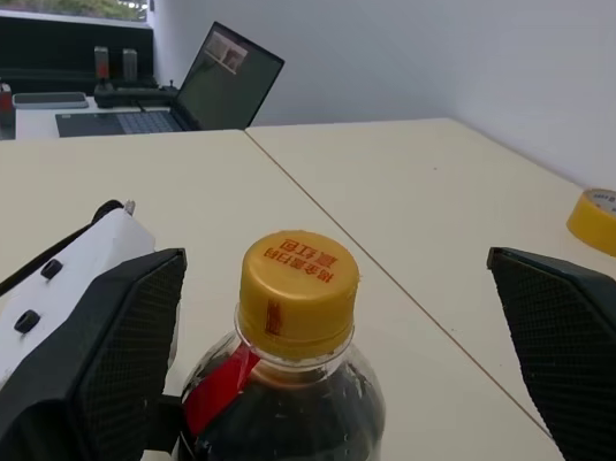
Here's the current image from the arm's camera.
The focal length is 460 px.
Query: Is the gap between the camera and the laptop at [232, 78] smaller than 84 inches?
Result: Yes
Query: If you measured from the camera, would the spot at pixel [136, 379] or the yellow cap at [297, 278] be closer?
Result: spot at pixel [136, 379]
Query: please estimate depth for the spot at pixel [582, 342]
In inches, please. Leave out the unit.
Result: 2.9
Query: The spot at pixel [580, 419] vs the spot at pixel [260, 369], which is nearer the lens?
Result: spot at pixel [580, 419]
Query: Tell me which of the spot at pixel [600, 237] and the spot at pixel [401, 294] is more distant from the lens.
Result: spot at pixel [600, 237]
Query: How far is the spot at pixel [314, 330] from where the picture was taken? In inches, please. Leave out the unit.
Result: 3.9
